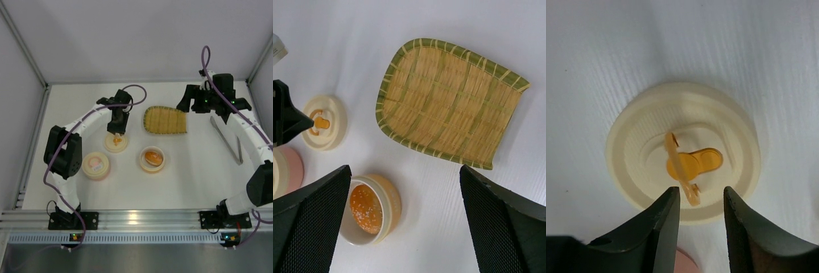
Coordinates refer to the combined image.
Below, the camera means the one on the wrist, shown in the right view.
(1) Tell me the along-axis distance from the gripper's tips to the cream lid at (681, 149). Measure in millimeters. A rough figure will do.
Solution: 44mm
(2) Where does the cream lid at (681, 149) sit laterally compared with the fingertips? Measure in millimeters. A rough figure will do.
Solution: Left 13mm
